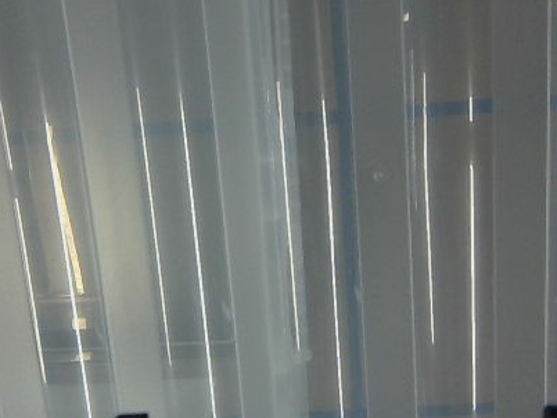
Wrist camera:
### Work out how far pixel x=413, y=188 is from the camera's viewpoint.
471 mm from the camera.

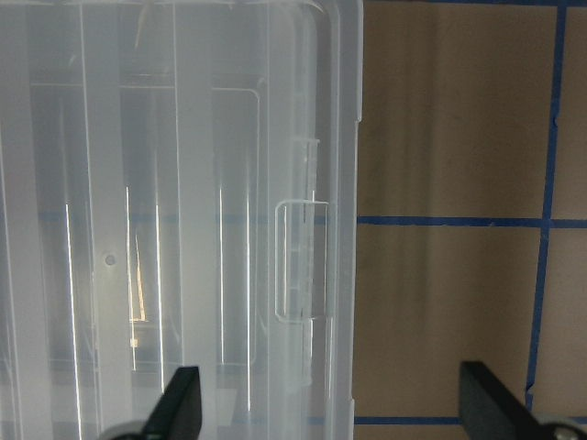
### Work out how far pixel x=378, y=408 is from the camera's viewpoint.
505 mm from the camera.

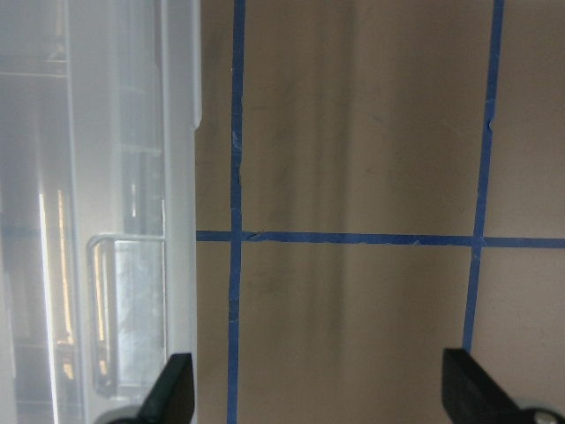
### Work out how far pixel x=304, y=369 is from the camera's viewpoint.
413 mm from the camera.

